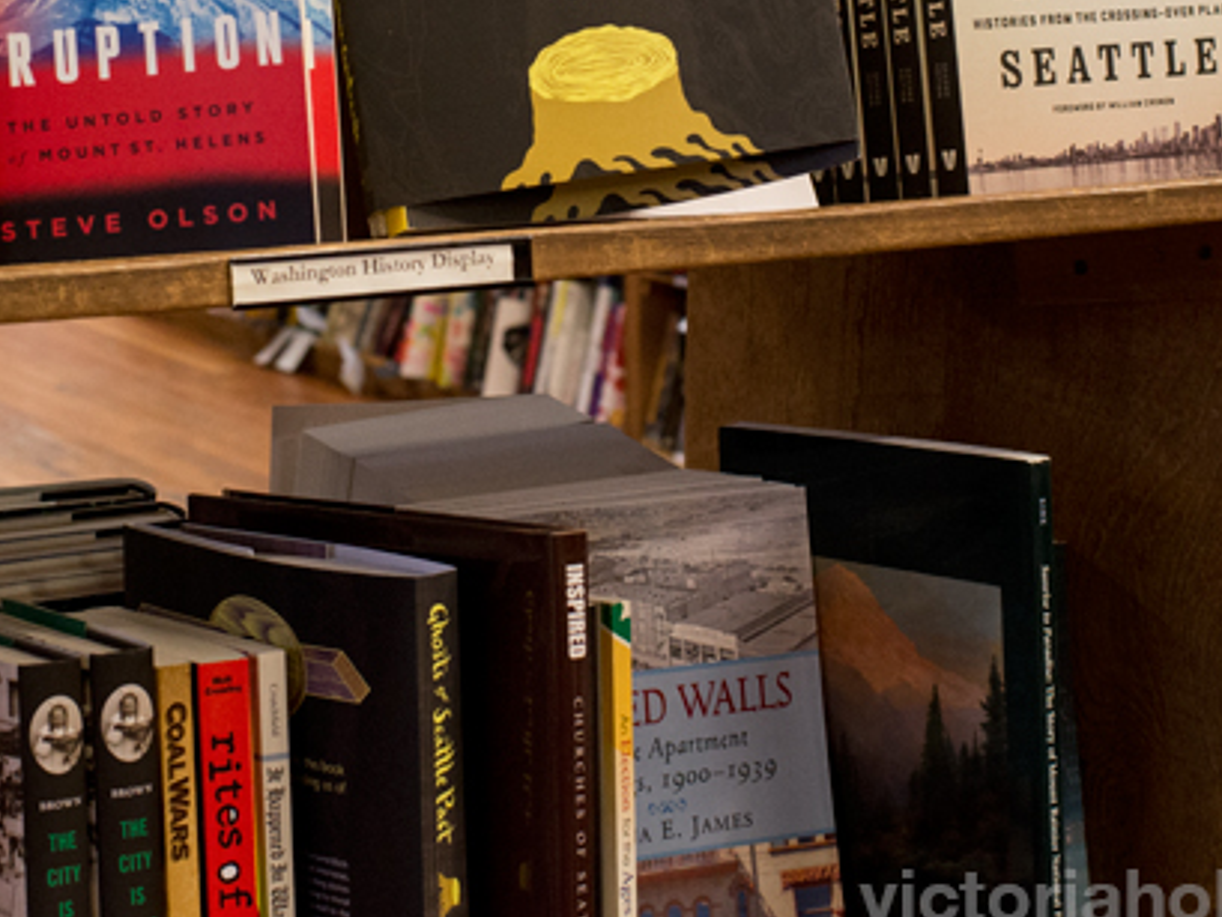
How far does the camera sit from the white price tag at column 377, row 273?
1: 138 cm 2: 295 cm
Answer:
1: 138 cm
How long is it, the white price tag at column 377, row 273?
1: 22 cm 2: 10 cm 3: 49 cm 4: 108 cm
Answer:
2: 10 cm
